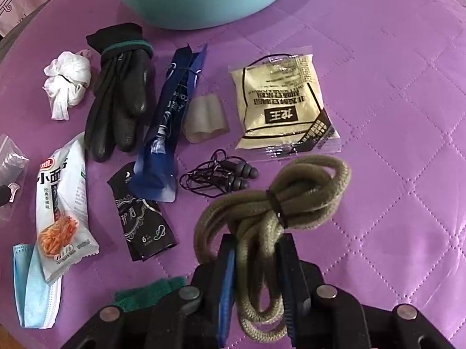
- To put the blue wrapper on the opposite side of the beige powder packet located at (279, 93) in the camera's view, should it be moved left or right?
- Right
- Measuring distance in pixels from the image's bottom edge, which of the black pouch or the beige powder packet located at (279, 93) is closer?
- The black pouch
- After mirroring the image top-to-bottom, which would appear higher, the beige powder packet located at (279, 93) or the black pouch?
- The black pouch
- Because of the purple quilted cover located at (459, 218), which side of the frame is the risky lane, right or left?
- Right
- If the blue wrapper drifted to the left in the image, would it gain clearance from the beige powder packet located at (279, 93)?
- Yes
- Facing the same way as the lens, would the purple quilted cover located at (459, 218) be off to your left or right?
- Right
